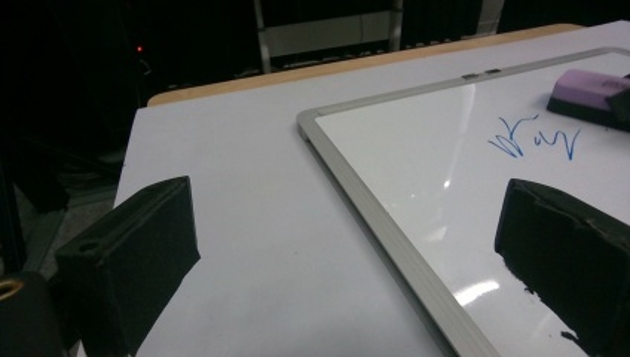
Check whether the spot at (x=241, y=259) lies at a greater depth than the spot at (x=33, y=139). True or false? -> false
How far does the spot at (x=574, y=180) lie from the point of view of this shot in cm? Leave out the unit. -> 23.1
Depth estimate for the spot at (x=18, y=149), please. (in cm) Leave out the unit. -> 107.2
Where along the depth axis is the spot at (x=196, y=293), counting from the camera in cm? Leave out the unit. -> 18.9
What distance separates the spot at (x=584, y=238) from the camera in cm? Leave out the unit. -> 6.8
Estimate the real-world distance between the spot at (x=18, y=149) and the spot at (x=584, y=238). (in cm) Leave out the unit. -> 145.8
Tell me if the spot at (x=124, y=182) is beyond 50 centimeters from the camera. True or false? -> false
